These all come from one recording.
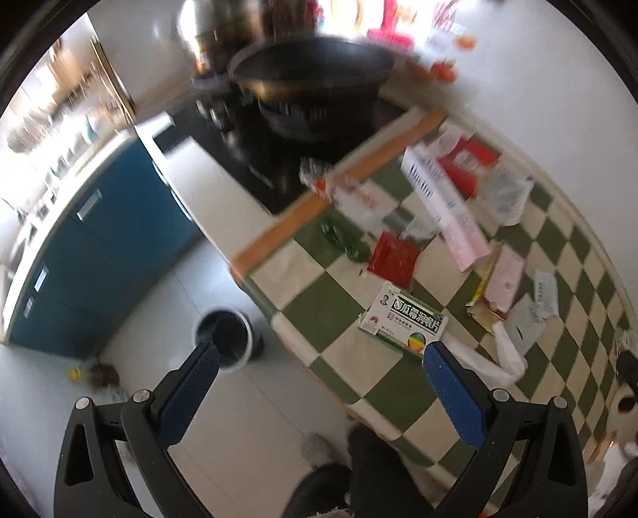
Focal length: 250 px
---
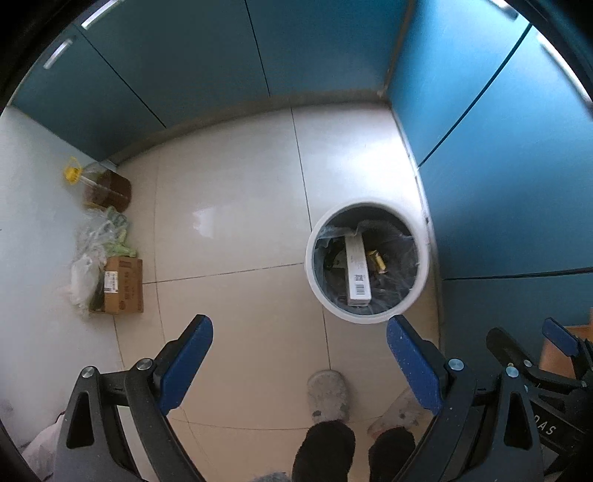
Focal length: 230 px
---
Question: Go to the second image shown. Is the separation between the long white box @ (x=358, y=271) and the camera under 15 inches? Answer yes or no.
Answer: No

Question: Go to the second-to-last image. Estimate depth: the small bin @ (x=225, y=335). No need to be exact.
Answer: 36 inches

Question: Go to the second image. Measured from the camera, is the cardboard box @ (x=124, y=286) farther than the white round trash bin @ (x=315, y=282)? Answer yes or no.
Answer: Yes

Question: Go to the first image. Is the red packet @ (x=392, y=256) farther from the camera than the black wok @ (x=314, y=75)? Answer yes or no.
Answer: No

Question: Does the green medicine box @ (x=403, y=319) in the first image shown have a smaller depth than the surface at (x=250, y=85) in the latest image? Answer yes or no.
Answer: Yes

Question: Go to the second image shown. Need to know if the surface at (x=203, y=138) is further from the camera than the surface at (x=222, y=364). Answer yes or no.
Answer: Yes

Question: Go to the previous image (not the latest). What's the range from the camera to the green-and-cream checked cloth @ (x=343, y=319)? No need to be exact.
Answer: 12 inches

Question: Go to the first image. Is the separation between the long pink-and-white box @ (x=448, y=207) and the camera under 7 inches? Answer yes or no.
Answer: No

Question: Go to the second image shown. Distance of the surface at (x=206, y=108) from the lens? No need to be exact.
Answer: 25 inches

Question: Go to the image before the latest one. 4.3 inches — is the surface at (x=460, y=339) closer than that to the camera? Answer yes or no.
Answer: No

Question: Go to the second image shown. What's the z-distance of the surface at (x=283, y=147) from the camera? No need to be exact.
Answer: 29 inches

